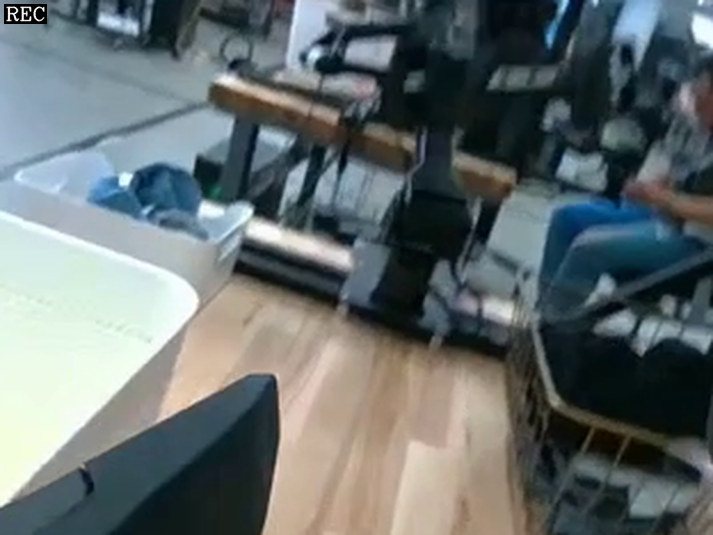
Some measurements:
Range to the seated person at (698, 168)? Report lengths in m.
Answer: ~2.58 metres
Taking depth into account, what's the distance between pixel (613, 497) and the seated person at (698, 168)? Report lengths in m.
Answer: ~2.35 metres
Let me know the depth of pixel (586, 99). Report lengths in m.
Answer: ~0.54 metres
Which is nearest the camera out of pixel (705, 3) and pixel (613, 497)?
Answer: Pixel (613, 497)
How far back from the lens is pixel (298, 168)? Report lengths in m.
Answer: ~2.81 metres
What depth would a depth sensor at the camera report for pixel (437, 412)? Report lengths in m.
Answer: ~0.69 metres
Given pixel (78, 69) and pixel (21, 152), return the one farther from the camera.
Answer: Pixel (78, 69)
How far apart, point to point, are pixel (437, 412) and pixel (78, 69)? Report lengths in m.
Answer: ~4.88 metres
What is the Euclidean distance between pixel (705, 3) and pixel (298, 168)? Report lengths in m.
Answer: ~2.86 metres
